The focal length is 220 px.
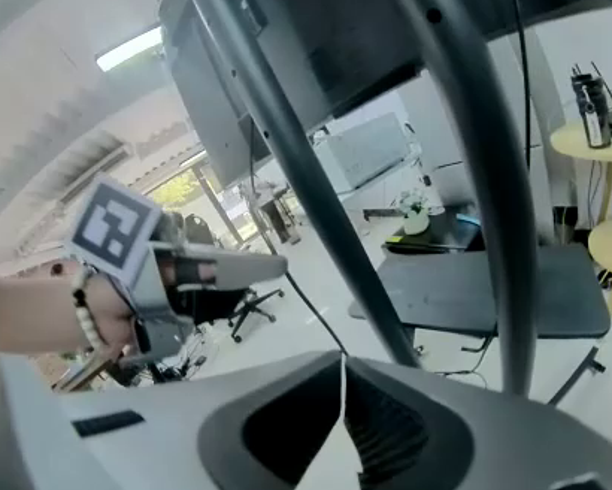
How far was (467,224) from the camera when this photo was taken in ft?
2.515

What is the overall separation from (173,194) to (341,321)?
4512 mm

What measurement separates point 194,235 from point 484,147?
8.227ft

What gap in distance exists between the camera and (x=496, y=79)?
10.1cm

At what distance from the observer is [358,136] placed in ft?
3.068

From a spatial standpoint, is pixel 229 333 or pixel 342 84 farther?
pixel 229 333

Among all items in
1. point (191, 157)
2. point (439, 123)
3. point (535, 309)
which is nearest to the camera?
point (535, 309)

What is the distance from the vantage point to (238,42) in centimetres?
22.5

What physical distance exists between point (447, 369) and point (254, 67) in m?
1.185

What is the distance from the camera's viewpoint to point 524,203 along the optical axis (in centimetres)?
13.0

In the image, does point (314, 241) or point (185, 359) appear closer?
point (185, 359)

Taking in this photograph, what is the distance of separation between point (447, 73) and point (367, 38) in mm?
146

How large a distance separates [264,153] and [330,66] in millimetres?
241

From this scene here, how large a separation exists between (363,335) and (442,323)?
1.068m

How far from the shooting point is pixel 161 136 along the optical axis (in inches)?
140.10

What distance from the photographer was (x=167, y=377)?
1.826 metres

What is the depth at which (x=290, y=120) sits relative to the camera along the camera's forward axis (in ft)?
0.844

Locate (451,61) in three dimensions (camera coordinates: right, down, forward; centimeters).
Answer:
(9.6, -12.8, 10.8)

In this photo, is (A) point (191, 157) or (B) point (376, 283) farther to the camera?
(A) point (191, 157)

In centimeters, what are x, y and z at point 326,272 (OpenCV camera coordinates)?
(20.0, 28.1, 227.6)

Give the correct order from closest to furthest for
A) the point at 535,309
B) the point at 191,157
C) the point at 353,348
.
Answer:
the point at 535,309 → the point at 353,348 → the point at 191,157

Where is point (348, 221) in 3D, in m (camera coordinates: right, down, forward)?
(0.057, -0.032, 0.302)

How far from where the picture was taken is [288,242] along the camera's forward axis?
3.742 meters
